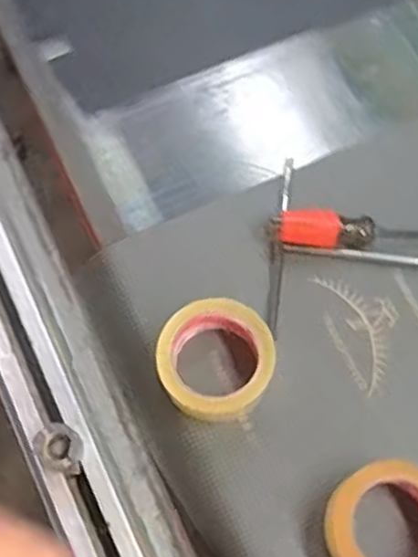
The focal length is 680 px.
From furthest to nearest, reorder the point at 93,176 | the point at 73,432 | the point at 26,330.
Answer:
the point at 93,176 → the point at 26,330 → the point at 73,432

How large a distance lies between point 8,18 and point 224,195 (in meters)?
0.319

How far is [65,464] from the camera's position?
565 millimetres

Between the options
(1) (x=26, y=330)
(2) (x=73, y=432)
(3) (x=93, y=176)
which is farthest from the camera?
(3) (x=93, y=176)

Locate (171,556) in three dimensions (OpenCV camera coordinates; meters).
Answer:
(-0.033, 0.242, 0.580)

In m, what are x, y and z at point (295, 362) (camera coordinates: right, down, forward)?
(0.084, 0.082, 0.654)

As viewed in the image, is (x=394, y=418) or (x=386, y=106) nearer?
(x=394, y=418)

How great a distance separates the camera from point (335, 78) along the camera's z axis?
74.2cm

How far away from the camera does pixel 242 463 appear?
63.9 centimetres

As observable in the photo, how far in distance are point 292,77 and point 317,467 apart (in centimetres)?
41.1

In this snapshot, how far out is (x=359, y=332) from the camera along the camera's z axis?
0.648m

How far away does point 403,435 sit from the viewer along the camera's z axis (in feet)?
2.024

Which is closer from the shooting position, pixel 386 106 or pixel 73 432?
pixel 73 432

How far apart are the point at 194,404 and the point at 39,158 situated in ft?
3.445

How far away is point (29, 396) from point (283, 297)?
9.97 inches

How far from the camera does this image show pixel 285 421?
643 mm

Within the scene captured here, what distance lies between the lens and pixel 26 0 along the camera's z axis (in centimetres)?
79.4

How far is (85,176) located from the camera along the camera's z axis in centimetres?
70.9

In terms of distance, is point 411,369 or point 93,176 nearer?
point 411,369

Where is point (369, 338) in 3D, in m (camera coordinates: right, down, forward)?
(0.154, 0.057, 0.644)

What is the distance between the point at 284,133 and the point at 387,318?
0.221 meters

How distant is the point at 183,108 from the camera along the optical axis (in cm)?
73.2
